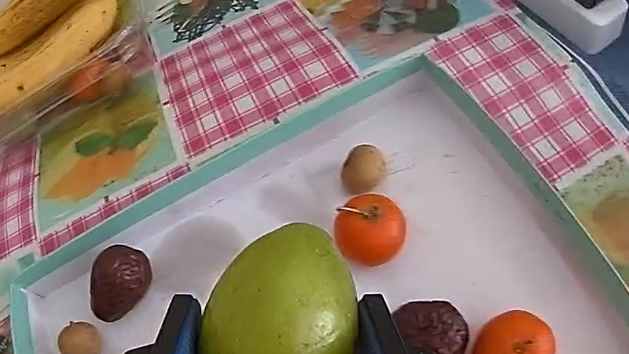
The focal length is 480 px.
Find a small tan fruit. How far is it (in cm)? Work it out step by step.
Position in the image: (364, 167)
Opposite edges: (345, 186), (380, 151)
Apparent size = sqrt((380 - 345)^2 + (186 - 151)^2) = 49 px
Physical size ≈ 2.7 cm
Distance from the camera = focal length * physical size / apparent size = 480 * 2.7 / 49 = 26.4 cm
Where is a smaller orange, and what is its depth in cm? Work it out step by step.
Position in the image: (369, 227)
Opposite edges: (370, 193), (370, 265)
Apparent size = 265 - 193 = 72 px
Physical size ≈ 3.5 cm
Distance from the camera = focal length * physical size / apparent size = 480 * 3.5 / 72 = 23.3 cm
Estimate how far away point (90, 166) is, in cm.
33.0
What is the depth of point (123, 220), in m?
0.271
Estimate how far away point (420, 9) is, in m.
0.323
